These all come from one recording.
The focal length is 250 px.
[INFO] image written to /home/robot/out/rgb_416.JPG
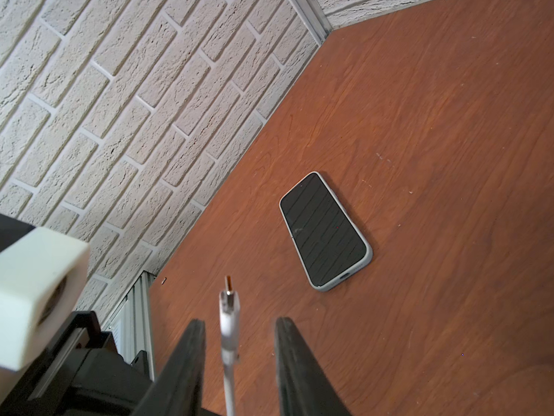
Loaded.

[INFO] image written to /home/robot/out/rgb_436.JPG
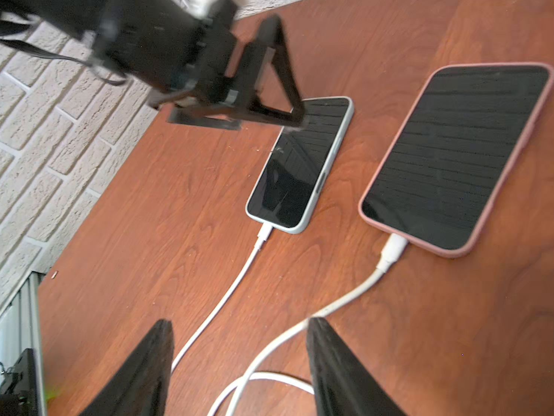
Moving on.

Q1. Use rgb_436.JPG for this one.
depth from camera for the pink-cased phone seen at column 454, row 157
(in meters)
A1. The pink-cased phone seen at column 454, row 157 sits 0.188 metres from the camera.

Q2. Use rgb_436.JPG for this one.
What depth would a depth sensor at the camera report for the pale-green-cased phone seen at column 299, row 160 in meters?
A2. The range from the camera to the pale-green-cased phone seen at column 299, row 160 is 0.275 metres.

